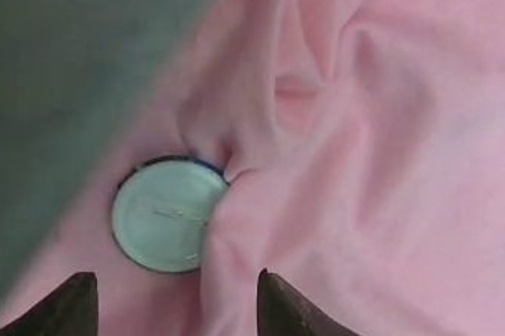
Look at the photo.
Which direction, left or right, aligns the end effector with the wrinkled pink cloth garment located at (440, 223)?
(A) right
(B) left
(A)
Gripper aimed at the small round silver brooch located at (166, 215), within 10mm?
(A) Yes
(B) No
(B)
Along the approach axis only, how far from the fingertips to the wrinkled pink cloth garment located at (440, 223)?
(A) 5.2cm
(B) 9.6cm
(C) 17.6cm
(A)
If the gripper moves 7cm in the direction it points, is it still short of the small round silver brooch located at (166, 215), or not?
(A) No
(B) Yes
(A)
